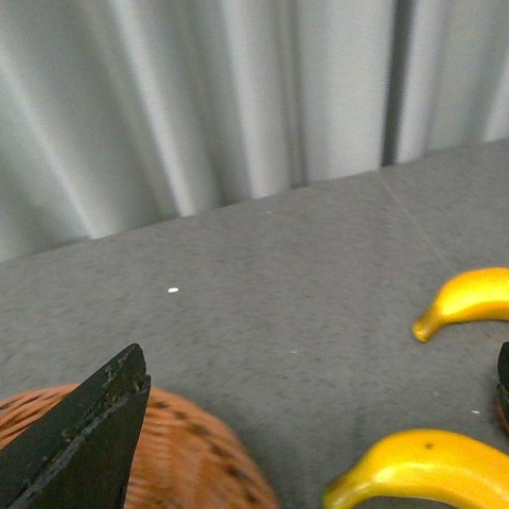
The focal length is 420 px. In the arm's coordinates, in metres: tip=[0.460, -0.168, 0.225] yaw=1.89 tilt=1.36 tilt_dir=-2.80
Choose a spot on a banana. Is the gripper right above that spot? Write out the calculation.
Banana: at (434, 467)
Spot straight below the gripper: below the picture
Gap right in the picture ≈ 0.067 m
Gap up in the picture ≈ 0.036 m
Picture right, in the arm's axes = (cos(yaw), sin(yaw)) = (cos(1.89), sin(1.89)) = (-0.314, 0.949)
Picture up, in the arm's axes = (-sin(yaw), cos(yaw)) = (-0.949, -0.314)
Move = gap right × picture right + gap up × picture up = 0.067 × (-0.314, 0.949) + 0.036 × (-0.949, -0.314) = (-0.055, 0.052) m
Goal = tip + move = (0.460, -0.168) + (-0.055, 0.052) = (0.405, -0.116) m
Length of the move = √((-0.055)² + 0.052²) = 0.076 m
Lined up (within 0.02 m)? 0.076 ≥ 0.02, so no
